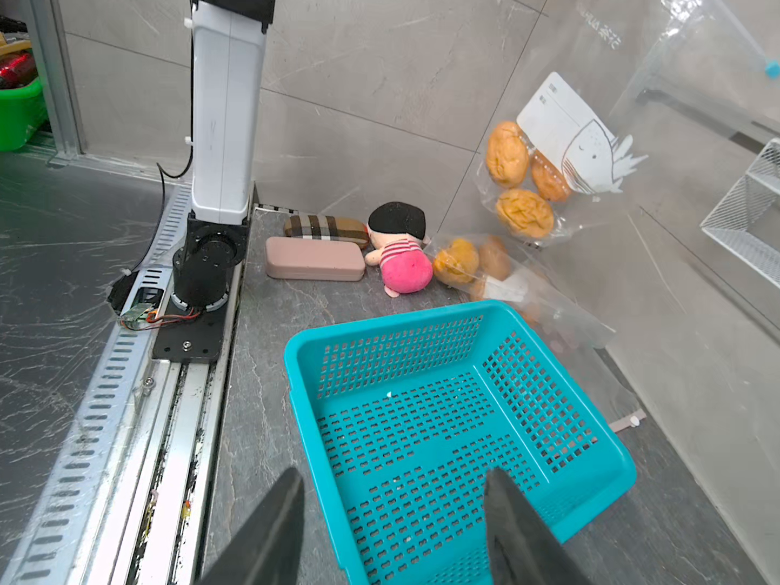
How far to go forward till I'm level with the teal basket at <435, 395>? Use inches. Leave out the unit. 13.0
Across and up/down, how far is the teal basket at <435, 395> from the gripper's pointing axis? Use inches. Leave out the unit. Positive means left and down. (-1.8, 11.2)
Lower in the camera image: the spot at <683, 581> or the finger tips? the spot at <683, 581>
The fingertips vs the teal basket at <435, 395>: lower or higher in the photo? lower
